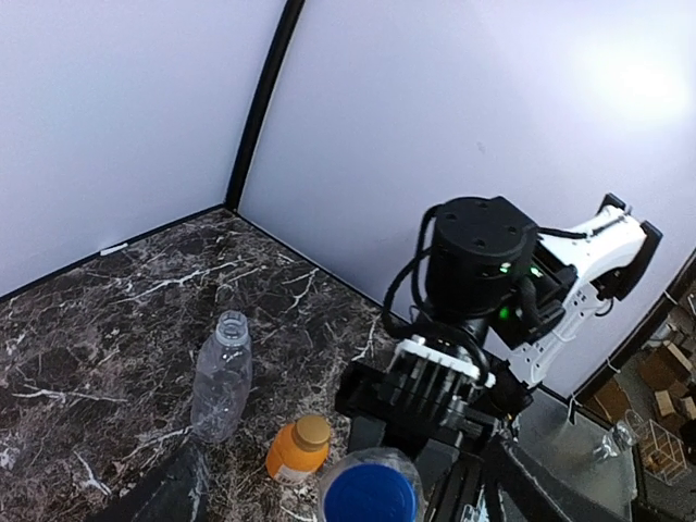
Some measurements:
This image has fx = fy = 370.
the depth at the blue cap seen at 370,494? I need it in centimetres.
Approximately 10.5 centimetres.
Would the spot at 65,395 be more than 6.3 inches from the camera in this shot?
Yes.
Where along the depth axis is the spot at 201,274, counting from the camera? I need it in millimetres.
That's 685 millimetres.
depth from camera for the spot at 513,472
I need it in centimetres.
It's 7.0 centimetres away.
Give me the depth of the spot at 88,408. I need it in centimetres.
The camera is 38.8 centimetres from the spot at 88,408.
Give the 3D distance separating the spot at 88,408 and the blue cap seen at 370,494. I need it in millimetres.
Roughly 456 millimetres.
